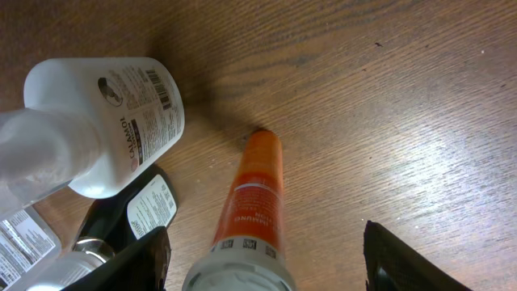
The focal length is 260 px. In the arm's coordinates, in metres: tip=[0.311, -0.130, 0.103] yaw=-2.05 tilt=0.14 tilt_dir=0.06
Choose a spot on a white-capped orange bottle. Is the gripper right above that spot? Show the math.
White-capped orange bottle: at (241, 266)
Going straight down, the gripper lands at: (267, 145)
Gap right in the image: about -0.002 m
Gap up in the image: about 0.010 m (as if seen from straight overhead; perspective puts the point's pixel below the landing spot)
Image right, in the arm's axes = (cos(yaw), sin(yaw)) = (cos(-2.05), sin(-2.05)) = (-0.461, -0.887)
Image up, in the arm's axes = (-sin(yaw), cos(yaw)) = (0.887, -0.461)
Move = gap right * image right + gap up * image up = -0.002 * (-0.461, -0.887) + 0.010 * (0.887, -0.461) = (0.010, -0.003) m
New position = tip + move = (0.311, -0.130) + (0.010, -0.003) = (0.321, -0.133) m
Length of the move = sqrt(0.010^2 + (-0.003)^2) = 0.010 m
Lined up (within 0.02 m)? 0.010 < 0.02, so yes
